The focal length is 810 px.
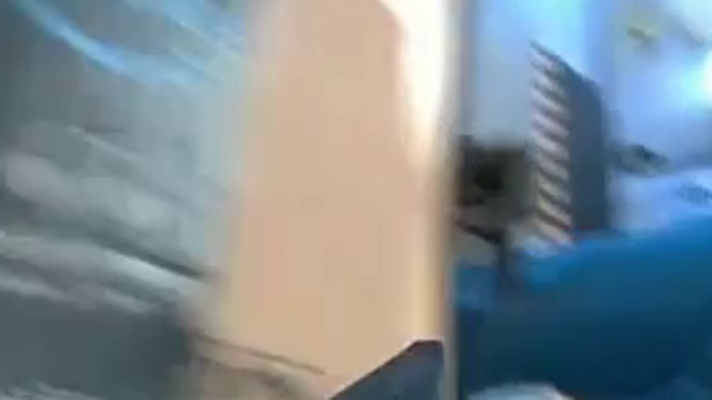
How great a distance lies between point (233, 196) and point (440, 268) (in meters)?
0.137

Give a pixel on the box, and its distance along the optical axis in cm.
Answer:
(28,151), 26.4 cm

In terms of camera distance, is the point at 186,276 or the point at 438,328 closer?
the point at 186,276

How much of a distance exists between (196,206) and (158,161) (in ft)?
0.069

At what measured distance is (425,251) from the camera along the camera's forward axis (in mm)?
410

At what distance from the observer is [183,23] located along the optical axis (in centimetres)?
31.4

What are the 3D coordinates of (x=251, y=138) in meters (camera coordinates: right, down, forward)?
(-0.039, -0.023, 0.331)

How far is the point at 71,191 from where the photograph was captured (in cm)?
27.2

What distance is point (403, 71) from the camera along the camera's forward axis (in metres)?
0.416

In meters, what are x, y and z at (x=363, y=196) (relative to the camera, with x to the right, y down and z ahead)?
(0.005, -0.002, 0.379)

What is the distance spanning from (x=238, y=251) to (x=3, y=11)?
0.354 feet

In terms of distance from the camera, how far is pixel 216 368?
0.301 meters

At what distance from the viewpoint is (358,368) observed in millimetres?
360

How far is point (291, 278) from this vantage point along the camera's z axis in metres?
0.337

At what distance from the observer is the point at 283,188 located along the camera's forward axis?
1.117 feet

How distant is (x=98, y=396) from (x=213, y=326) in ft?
0.160

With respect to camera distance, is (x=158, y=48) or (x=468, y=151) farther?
(x=468, y=151)
